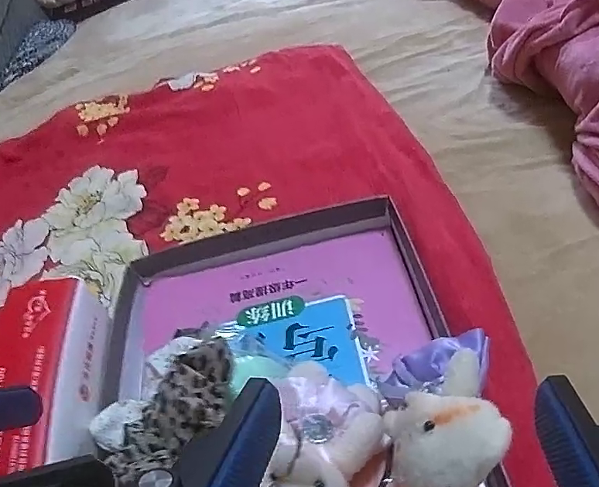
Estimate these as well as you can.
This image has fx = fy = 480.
| d(point (379, 226), point (596, 156)) (cm) | 19.3 |
| range to point (596, 156) (cm) | 33.3 |
| more remote of point (527, 485) and point (104, 415) | point (104, 415) |
| foreground pick, point (564, 450) vs point (357, 141) | point (564, 450) |
| camera range to point (379, 226) (cm) | 37.4 |
| point (453, 357) range from camera (cm) | 20.9 |
